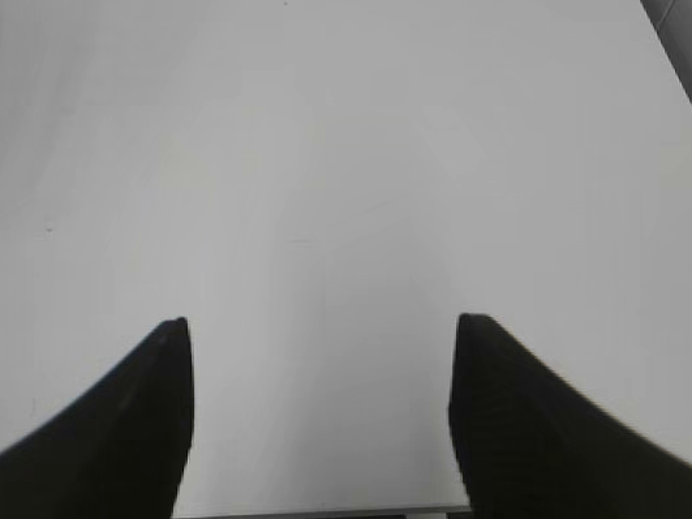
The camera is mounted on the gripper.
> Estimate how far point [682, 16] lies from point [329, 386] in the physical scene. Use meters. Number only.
0.424
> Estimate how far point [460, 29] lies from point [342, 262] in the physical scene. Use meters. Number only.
0.226
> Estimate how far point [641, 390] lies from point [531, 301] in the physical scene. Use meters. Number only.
0.070
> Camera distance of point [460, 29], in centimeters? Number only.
48.5
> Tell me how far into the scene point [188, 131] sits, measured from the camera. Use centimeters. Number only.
42.5
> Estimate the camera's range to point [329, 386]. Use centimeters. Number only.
34.1
